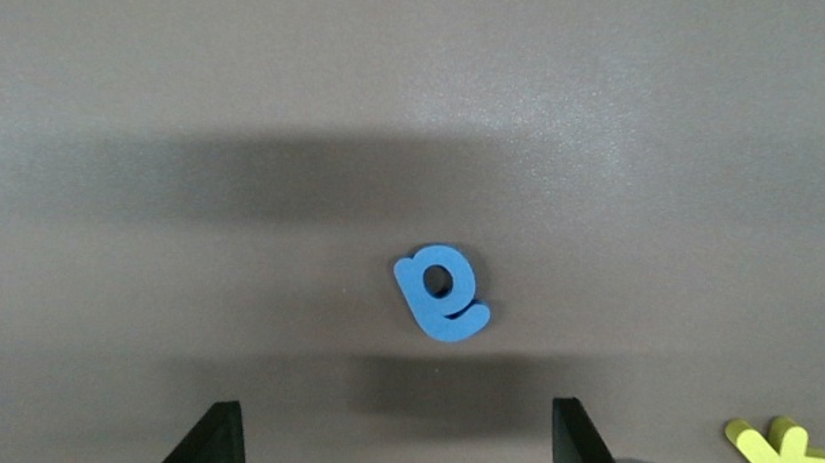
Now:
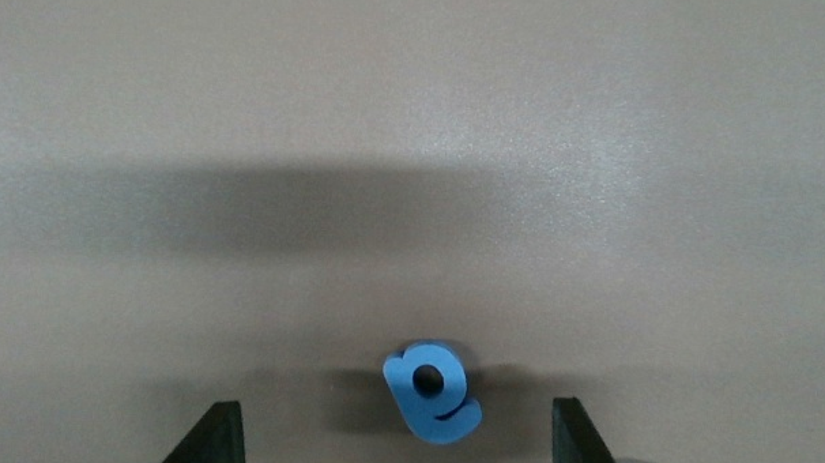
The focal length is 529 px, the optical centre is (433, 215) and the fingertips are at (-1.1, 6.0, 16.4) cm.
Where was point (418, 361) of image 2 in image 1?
[428, 261]
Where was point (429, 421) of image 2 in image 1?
[439, 320]
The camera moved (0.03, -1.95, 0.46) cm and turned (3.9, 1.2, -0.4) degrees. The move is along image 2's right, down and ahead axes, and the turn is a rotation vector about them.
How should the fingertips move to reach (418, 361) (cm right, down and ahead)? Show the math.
Same point in image 1: (428, 261)
Lens distortion: small
With the camera's turn undone = (428, 261) rotated by (-3.9, -1.2, 0.4) degrees = (416, 298)
Shift in y = 298 - 361 = -63 px
Pixels from centre = 298 - 215 = 83 px
Depth = (focal length * move down - pixels from centre * move ahead) / shift = (529 * (-1.95) - 83 * 0.46) / (-63) = (-1031.55 - 38.18) / (-63) = -1069.73 / (-63) = 17.0 cm
Right of the camera = (x - centre x) * depth / focal length = (418 - 433) * 17.0 / 529 = -0.5 cm
Down from the camera = (y - centre y) * depth / focal length = (361 - 215) * 17.0 / 529 = 4.7 cm
Offset = (right, down, depth) - fingertips = (-0.5, 4.7, 17.0) - (-1.1, 6.0, 16.4) = (0.6, -1.3, 0.6) cm
Between the fingers? maybe
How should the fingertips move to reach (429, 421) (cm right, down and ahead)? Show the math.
Same point in image 1: (439, 320)
Lens distortion: small
With the camera's turn undone = (439, 320) rotated by (-3.9, -1.2, 0.4) degrees = (427, 358)
Shift in y = 358 - 421 = -63 px
Pixels from centre = 358 - 215 = 143 px
Depth = (focal length * move down - pixels from centre * move ahead) / shift = (529 * (-1.95) - 143 * 0.46) / (-63) = (-1031.55 - 65.78) / (-63) = -1097.33 / (-63) = 17.4 cm
Right of the camera = (x - centre x) * depth / focal length = (429 - 433) * 17.4 / 529 = -0.1 cm
Down from the camera = (y - centre y) * depth / focal length = (421 - 215) * 17.4 / 529 = 6.8 cm
Offset = (right, down, depth) - fingertips = (-0.1, 6.8, 17.4) - (-1.1, 6.0, 16.4) = (1.0, 0.8, 1.0) cm
Between the fingers? maybe
